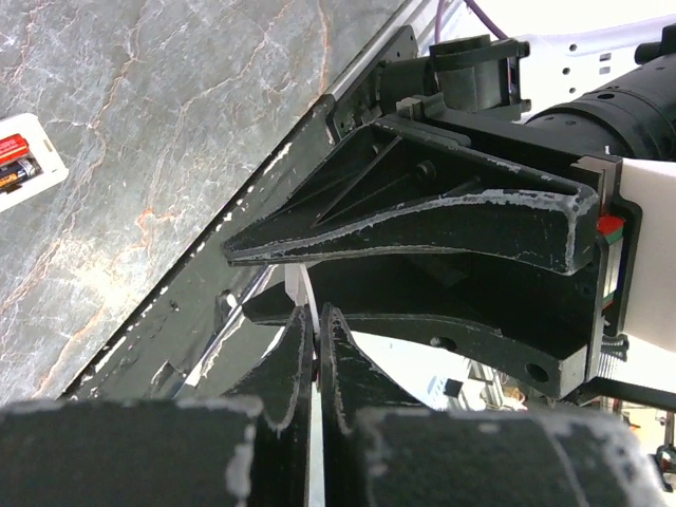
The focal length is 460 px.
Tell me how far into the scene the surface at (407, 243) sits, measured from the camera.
I'd estimate 5.8 inches.
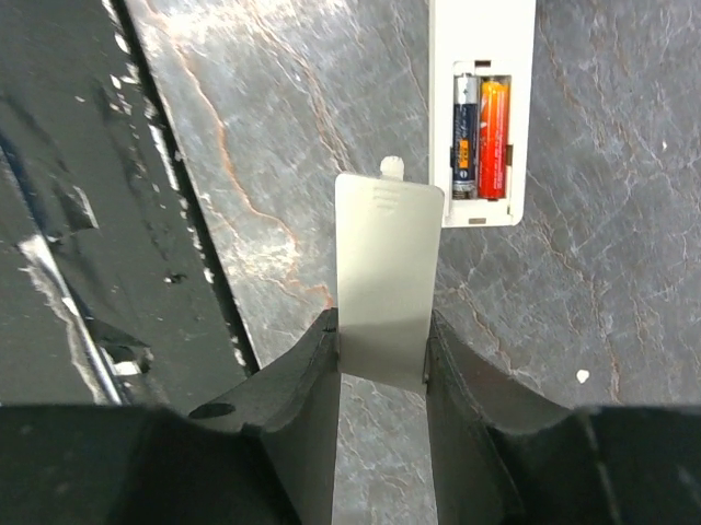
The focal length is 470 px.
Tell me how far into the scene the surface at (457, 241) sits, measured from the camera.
I'd estimate 8.1 inches.
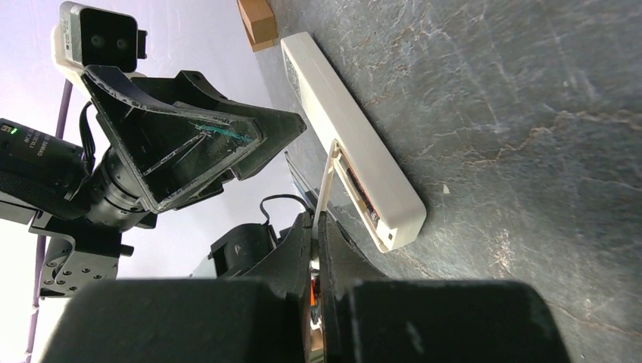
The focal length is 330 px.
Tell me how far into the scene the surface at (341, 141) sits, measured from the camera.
I'd estimate 6.5 inches.
